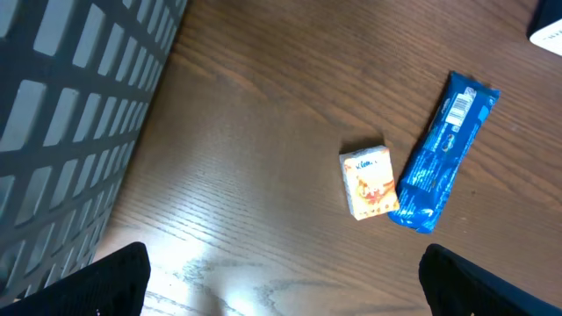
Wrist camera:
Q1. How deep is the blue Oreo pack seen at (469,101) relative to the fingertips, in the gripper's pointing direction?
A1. Roughly 0.245 m

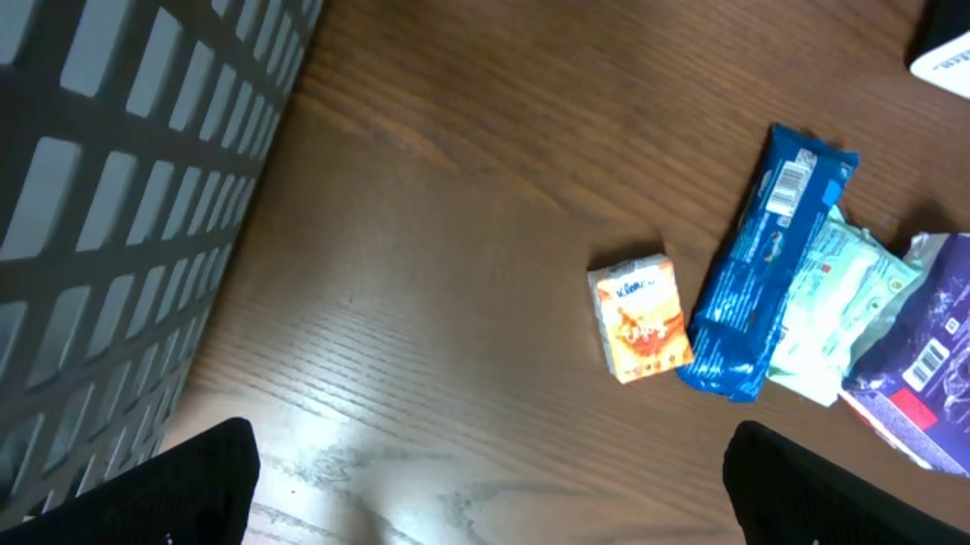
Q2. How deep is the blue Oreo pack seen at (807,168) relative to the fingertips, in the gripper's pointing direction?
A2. Roughly 0.247 m

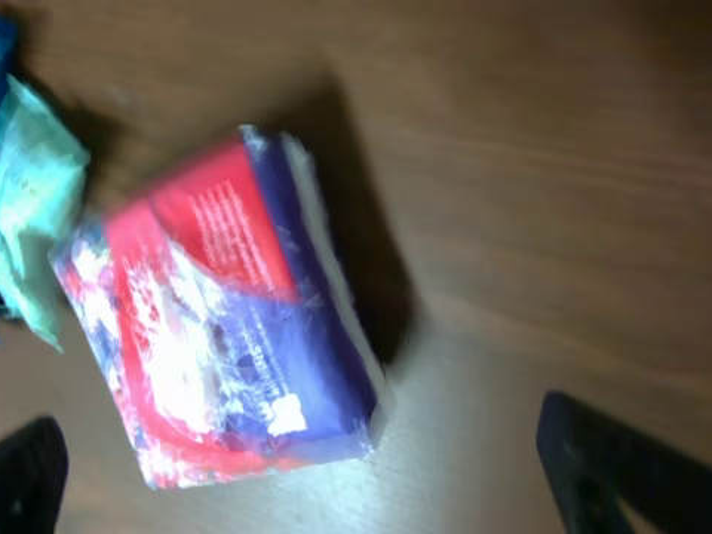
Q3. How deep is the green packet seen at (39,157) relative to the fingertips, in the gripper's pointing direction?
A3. Roughly 0.163 m

